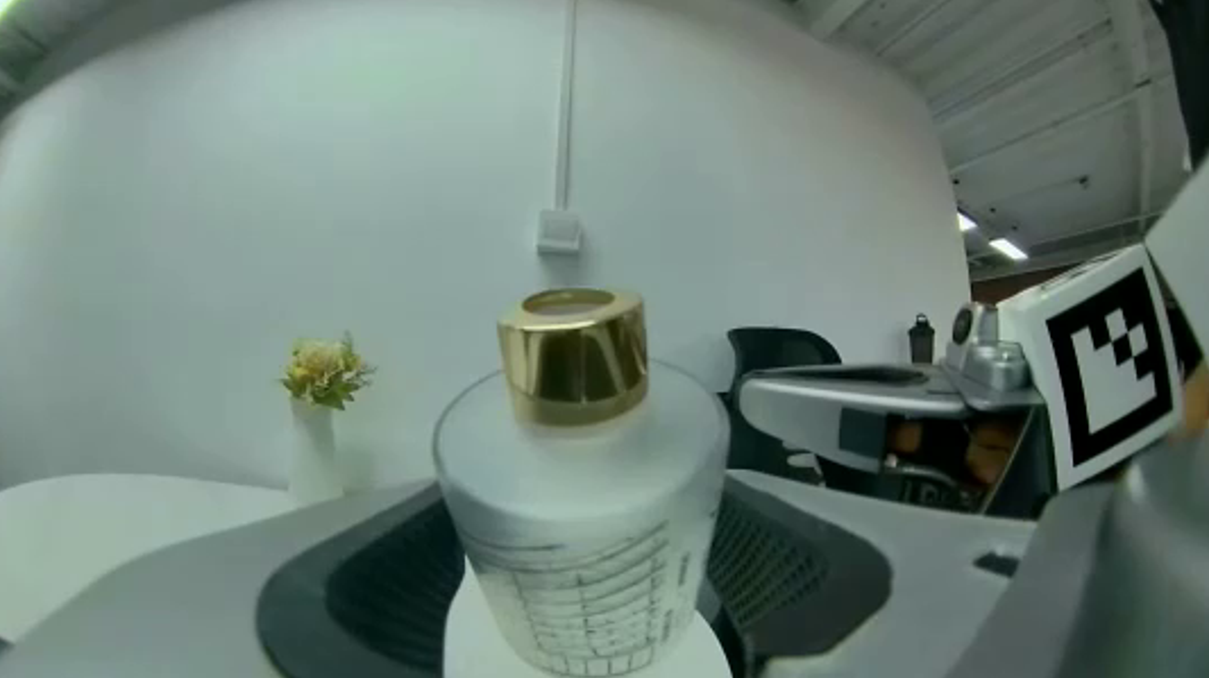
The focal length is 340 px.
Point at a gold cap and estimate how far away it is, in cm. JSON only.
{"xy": [572, 354], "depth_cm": 5.8}
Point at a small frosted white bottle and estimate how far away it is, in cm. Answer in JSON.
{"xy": [579, 522], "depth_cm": 5.2}
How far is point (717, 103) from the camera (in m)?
0.884
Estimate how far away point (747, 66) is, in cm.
95.2
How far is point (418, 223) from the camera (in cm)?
65.3
